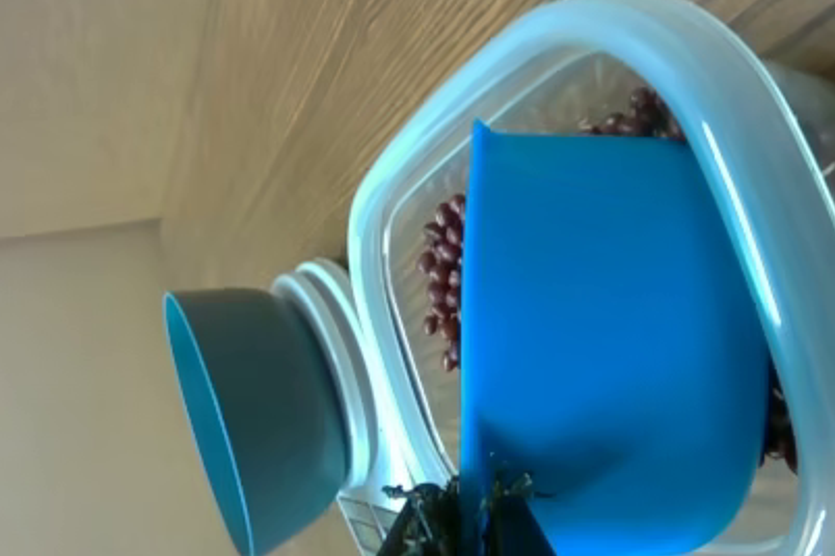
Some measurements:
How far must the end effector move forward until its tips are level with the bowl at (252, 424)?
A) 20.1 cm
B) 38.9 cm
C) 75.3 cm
A
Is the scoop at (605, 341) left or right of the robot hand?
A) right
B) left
A
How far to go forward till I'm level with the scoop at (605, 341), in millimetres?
18 mm
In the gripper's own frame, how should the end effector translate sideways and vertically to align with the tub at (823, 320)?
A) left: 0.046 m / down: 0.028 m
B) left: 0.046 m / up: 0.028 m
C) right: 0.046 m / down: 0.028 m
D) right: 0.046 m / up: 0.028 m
D
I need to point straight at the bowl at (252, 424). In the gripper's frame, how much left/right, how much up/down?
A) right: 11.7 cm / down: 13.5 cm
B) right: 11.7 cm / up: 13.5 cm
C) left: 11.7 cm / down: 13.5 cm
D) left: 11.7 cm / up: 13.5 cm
C
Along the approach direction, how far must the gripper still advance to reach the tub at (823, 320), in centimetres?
0.9 cm
